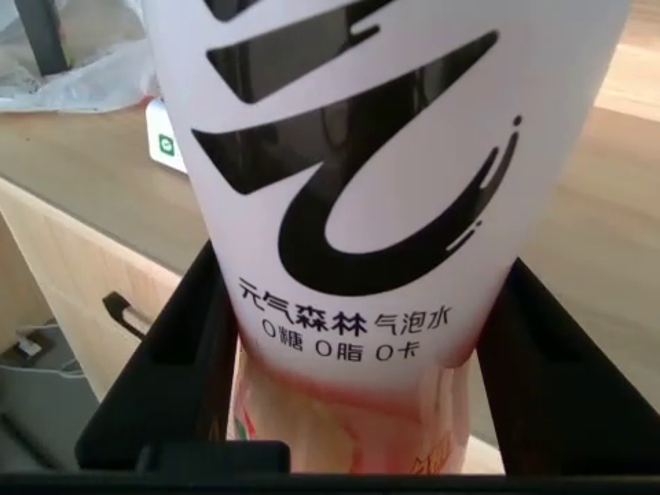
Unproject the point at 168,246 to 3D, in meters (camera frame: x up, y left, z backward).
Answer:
(0.000, 0.119, -0.329)

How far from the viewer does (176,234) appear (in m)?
0.338

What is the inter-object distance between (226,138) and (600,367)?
0.073 meters

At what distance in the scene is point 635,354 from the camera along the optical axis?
0.281 m

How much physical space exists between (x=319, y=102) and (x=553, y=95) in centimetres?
3.0

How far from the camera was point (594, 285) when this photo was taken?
12.69 inches

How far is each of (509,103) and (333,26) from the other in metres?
0.023

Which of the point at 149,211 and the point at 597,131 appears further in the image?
the point at 597,131

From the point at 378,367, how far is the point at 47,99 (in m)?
0.502

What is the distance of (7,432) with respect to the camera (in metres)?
1.158

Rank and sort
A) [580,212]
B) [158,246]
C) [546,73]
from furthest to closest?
[580,212] > [158,246] > [546,73]

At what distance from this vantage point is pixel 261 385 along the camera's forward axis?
100 millimetres

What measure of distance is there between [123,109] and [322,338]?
0.496 metres

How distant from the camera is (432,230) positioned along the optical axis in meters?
0.066

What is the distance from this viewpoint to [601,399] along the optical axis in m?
0.074

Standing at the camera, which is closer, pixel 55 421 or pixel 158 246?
pixel 158 246

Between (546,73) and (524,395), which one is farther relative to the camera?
(524,395)

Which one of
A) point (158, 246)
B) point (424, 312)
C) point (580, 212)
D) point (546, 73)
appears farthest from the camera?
point (580, 212)

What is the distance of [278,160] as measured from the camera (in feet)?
0.198

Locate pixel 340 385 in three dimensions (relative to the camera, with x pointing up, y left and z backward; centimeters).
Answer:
(-2.7, -0.2, -8.8)

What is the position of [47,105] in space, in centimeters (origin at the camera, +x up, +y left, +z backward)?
(14.5, 28.9, -44.9)

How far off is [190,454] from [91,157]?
42.1 centimetres

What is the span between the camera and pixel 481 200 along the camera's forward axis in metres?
0.065
